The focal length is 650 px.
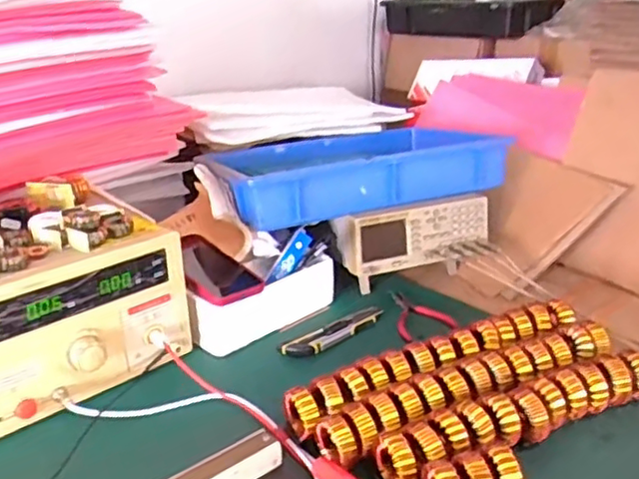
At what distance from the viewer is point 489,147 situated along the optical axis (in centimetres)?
94.8

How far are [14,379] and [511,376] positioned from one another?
512 millimetres

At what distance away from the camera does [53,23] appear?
83.3cm

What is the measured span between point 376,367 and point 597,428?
232 millimetres

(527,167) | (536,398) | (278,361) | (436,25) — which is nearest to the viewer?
(536,398)

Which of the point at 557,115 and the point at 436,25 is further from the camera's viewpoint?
the point at 436,25

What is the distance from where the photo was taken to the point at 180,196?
1.099 meters

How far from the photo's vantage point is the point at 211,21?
170.9 centimetres

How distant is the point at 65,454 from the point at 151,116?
538 millimetres

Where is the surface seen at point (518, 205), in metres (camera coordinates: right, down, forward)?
(0.313, -0.054, 1.022)

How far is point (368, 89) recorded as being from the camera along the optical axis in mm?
1690

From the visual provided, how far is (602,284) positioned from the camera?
918mm

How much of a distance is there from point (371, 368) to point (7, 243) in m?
0.406

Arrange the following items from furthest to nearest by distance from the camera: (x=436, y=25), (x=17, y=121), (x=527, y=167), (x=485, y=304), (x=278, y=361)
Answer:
(x=436, y=25), (x=527, y=167), (x=485, y=304), (x=17, y=121), (x=278, y=361)

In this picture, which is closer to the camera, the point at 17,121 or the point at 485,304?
the point at 17,121

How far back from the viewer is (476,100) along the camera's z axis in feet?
4.049

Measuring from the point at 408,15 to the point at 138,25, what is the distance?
0.828 m

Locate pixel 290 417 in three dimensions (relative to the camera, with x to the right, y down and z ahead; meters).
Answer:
(-0.030, 0.180, 0.651)

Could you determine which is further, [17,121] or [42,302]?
[17,121]

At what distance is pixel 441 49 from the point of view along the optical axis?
153.1 cm

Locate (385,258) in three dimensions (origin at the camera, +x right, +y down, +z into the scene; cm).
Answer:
(9.2, 2.7, 90.0)

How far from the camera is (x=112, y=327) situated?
0.710 m

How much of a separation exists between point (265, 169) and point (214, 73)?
0.850 metres
